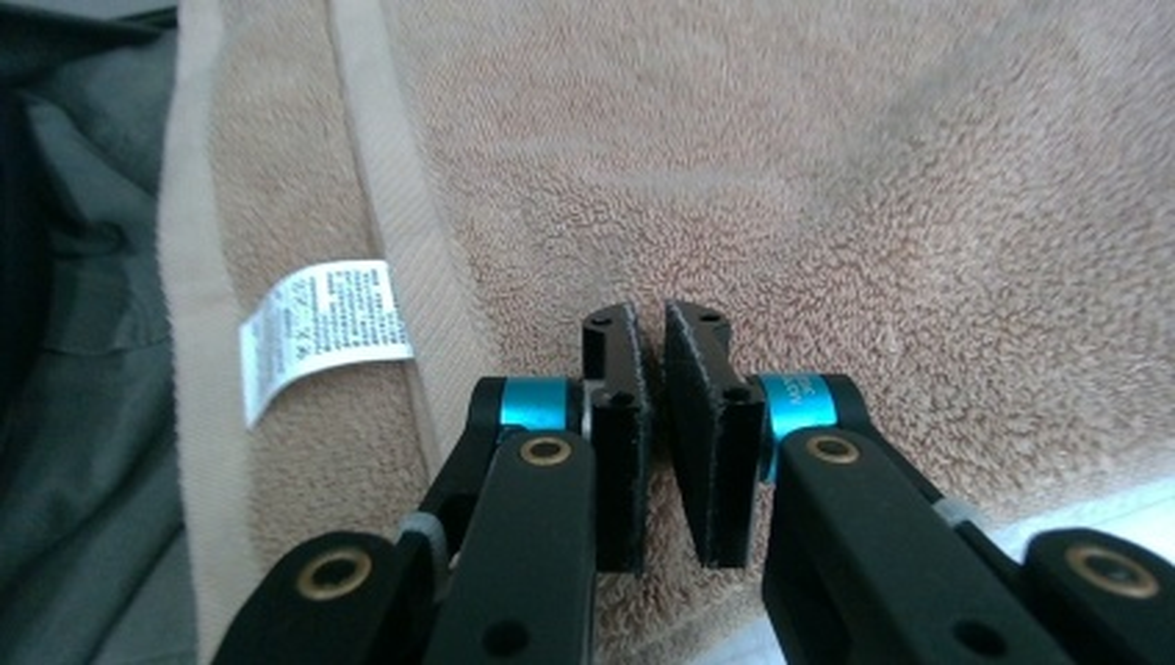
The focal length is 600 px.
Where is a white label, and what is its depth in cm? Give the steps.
Location: (325, 333)
Edges: (243, 362), (391, 298)
Size in the image = √((391 − 243)² + (362 − 298)²) = 161 px
Actual size ≈ 3.8 cm
Depth = focal length × actual size ÷ size in the image = 600 × 3.8 ÷ 161 = 14.2 cm
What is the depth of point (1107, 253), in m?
0.147
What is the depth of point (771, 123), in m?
0.176
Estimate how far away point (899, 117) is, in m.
0.173
